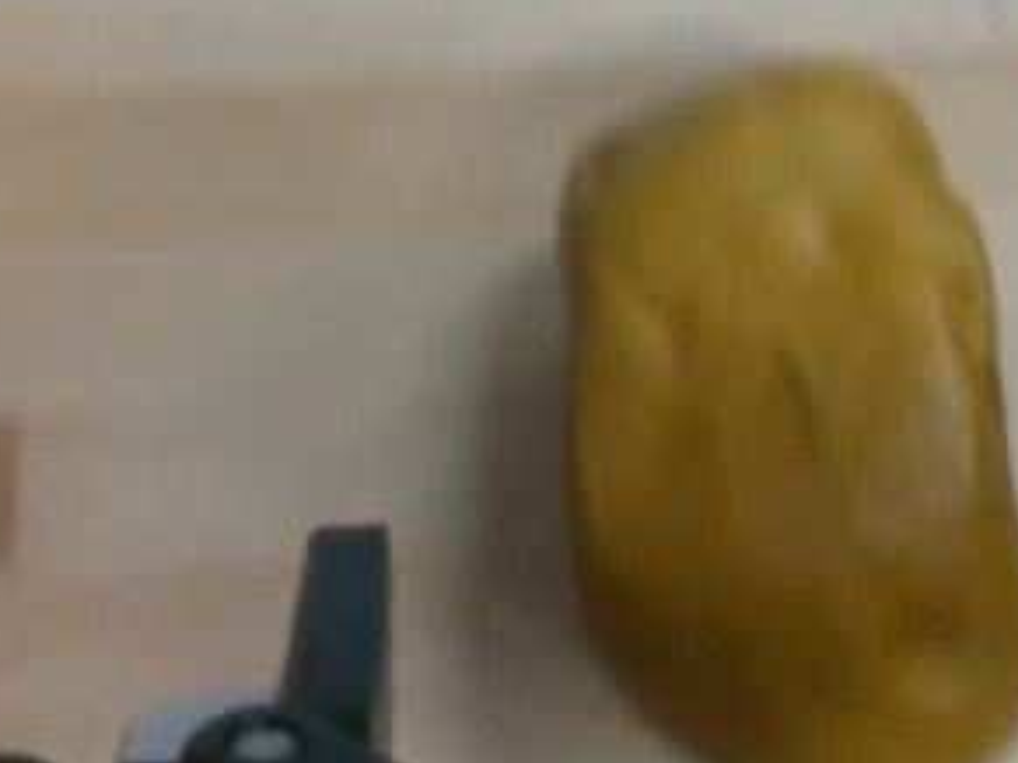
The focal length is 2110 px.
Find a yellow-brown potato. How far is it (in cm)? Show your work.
Location: (806, 418)
Endpoints: (569, 481), (1005, 416)
Size in the image = sqrt((1005 - 569)**2 + (481 - 416)**2) = 441 px
Physical size ~ 5.0 cm
Distance from the camera = focal length * physical size / size in the image = 2110 * 5.0 / 441 = 23.9 cm
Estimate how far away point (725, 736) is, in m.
0.250
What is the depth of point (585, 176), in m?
0.265
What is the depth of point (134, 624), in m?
0.292
